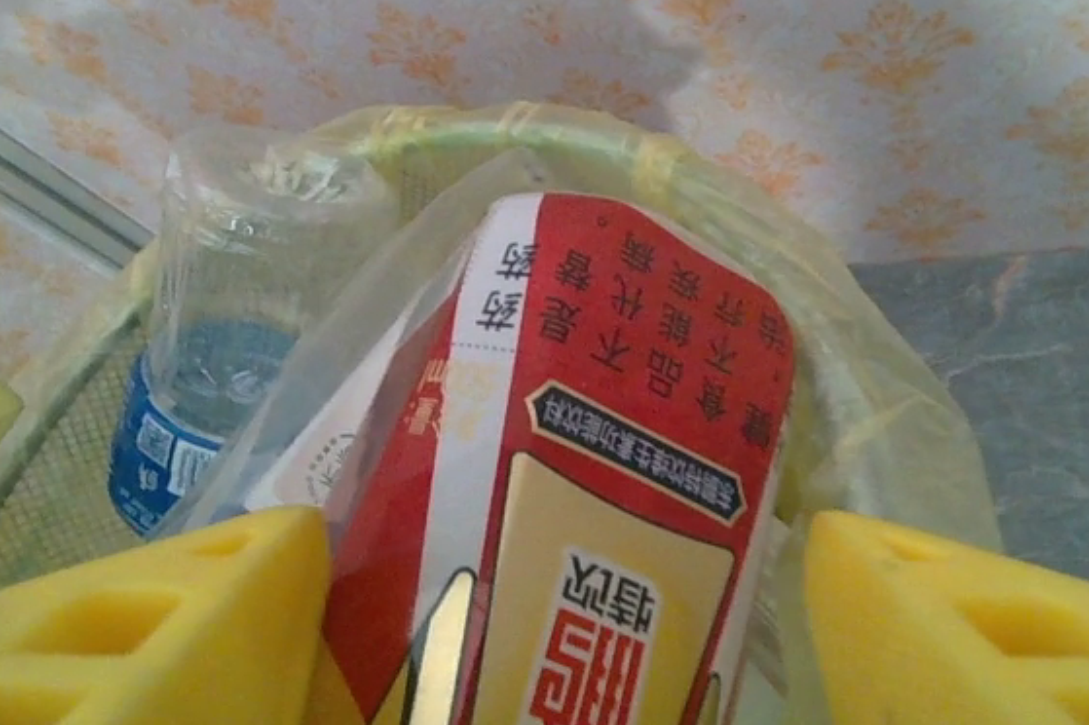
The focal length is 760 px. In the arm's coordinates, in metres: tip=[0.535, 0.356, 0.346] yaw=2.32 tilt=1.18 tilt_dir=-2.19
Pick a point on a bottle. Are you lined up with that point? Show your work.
Bottle: pixel (271, 215)
Where the gripper would land if lowered vertically: (570, 545)
Error right in the picture ≈ -0.087 m
Error up in the picture ≈ 0.097 m
Picture right, in the arm's axes = (cos(yaw), sin(yaw)) = (cos(2.32), sin(2.32)) = (-0.681, 0.732)
Picture up, in the arm's axes = (-sin(yaw), cos(yaw)) = (-0.732, -0.681)
Move = error right * picture right + error up * picture up = -0.087 * (-0.681, 0.732) + 0.097 * (-0.732, -0.681) = (-0.012, -0.130) m
Goal = tip + move = (0.535, 0.356) + (-0.012, -0.130) = (0.523, 0.226) m
Length of the move = sqrt((-0.012)^2 + (-0.130)^2) = 0.131 m
Lined up (within 0.02 m)? 0.131 >= 0.02, so no
